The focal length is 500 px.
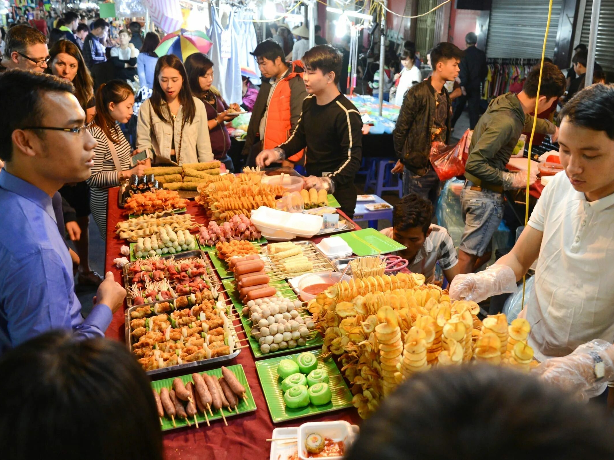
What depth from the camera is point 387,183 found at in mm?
8464

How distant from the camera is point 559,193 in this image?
2454 mm

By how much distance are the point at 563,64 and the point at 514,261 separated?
407 inches

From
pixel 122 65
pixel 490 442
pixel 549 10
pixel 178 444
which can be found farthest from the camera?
pixel 122 65

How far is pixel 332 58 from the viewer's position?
15.2 feet

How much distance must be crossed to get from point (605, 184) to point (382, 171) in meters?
5.99

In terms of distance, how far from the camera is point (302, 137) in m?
5.22

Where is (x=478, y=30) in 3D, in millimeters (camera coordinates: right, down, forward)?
(5064, -5890, 14588)

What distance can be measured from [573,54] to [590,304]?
10.8 meters

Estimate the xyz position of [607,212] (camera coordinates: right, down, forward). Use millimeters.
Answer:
(1322, -75, 2165)

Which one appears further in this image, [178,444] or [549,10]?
[549,10]

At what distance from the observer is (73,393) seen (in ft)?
2.86

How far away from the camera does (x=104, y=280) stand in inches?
104

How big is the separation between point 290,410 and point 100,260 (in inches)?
200

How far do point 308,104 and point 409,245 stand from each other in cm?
209

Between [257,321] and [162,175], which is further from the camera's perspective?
[162,175]

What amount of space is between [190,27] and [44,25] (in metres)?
6.33

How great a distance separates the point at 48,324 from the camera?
193cm

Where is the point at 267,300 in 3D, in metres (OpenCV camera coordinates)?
(-0.23, 0.40, 2.83)

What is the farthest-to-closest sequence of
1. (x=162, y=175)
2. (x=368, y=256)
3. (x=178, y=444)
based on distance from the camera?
(x=162, y=175) → (x=368, y=256) → (x=178, y=444)

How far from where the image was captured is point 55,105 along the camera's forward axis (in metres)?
2.09

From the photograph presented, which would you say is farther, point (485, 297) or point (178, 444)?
point (485, 297)

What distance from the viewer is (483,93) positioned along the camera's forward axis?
514 inches
